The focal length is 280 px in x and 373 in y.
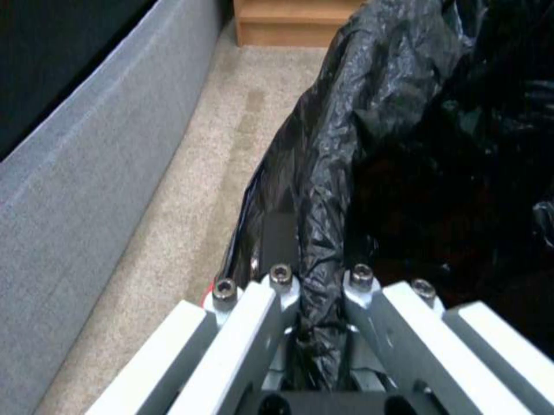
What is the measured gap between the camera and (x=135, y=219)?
48.8 centimetres

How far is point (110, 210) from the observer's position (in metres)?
0.427

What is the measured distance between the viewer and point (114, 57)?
45.4cm

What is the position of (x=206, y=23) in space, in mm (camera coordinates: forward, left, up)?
(773, 197, 381)

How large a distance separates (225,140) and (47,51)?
0.327m

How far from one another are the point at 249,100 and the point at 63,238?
47.2 centimetres

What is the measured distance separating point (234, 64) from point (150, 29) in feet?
1.045

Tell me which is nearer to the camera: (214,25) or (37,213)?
(37,213)

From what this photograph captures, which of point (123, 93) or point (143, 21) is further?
point (143, 21)

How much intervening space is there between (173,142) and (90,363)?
341 mm

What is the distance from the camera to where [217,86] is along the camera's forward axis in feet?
2.459

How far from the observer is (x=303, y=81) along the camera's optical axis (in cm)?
75.5

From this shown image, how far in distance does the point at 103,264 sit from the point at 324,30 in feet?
2.400

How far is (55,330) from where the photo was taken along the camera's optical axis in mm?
352

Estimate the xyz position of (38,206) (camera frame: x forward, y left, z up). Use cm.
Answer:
(31.9, 27.6, 0.1)

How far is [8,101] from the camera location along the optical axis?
1.020 feet

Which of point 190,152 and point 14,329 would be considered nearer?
point 14,329

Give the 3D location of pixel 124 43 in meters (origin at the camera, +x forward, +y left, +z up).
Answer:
(0.479, 0.265, 0.211)

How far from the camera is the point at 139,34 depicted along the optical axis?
504mm

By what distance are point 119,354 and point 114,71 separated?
0.316 meters

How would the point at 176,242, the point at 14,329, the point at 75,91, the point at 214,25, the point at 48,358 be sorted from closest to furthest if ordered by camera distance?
the point at 14,329 < the point at 48,358 < the point at 75,91 < the point at 176,242 < the point at 214,25

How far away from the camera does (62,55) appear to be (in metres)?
0.374

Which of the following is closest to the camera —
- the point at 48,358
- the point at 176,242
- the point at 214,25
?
the point at 48,358
